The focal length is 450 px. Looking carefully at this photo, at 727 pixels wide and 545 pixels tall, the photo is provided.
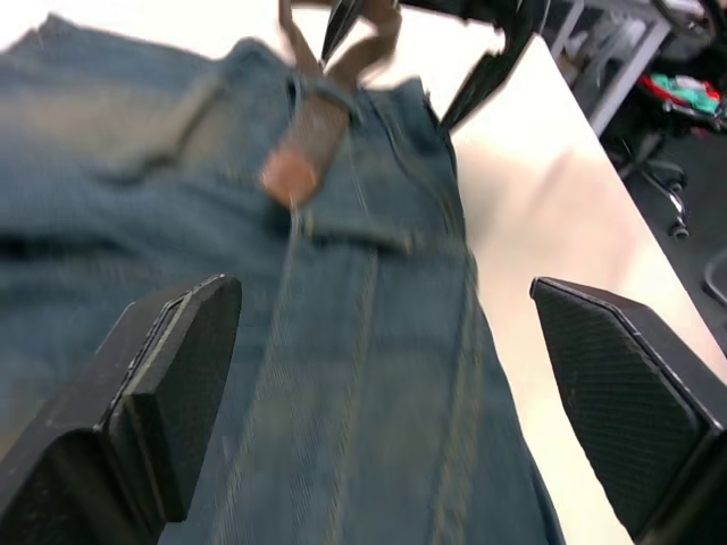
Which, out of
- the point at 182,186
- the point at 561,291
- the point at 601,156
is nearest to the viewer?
the point at 561,291

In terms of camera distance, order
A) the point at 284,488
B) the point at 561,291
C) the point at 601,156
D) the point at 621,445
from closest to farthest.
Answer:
the point at 621,445, the point at 561,291, the point at 284,488, the point at 601,156

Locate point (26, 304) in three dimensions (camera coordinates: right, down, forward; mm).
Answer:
(-136, 13, 180)

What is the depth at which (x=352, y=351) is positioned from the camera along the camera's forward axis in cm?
20.5

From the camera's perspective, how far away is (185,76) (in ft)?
1.106

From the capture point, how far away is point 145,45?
0.367 m

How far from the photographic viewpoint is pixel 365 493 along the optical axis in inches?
6.60

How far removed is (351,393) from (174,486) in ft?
0.425

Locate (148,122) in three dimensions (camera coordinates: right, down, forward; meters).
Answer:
(-0.136, -0.096, 0.285)

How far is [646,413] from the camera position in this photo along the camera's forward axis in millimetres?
65

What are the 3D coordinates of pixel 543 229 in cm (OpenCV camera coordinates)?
(12.7, -3.0, 31.2)

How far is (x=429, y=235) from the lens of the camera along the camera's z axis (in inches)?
10.28

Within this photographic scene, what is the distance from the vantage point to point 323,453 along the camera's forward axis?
0.174m

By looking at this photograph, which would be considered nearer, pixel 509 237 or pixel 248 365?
pixel 248 365

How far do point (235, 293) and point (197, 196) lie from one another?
0.161 meters

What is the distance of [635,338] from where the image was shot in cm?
6.9

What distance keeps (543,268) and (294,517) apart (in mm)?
206

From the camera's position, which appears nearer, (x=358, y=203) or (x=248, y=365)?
(x=248, y=365)

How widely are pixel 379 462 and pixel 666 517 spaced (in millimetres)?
125

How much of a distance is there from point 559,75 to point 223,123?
1.335ft

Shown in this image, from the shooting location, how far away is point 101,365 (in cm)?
6.2

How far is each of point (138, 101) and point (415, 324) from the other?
0.797 ft

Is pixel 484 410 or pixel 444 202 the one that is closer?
pixel 484 410
